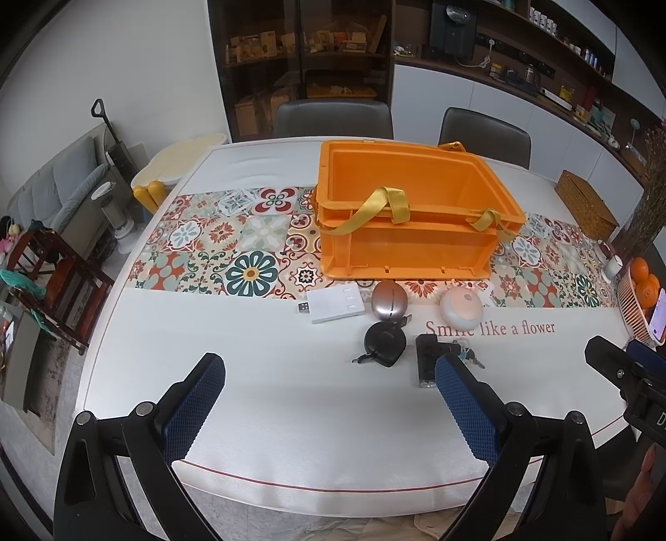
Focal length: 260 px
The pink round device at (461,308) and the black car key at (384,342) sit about 4.9 in from each other.
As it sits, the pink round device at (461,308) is 1.3 in tall.
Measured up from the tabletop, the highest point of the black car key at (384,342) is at 0.9 in.
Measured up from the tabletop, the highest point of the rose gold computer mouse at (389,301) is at 1.1 in.
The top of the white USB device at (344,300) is 0.6 in above the tabletop.
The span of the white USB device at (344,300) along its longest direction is 3.6 in.
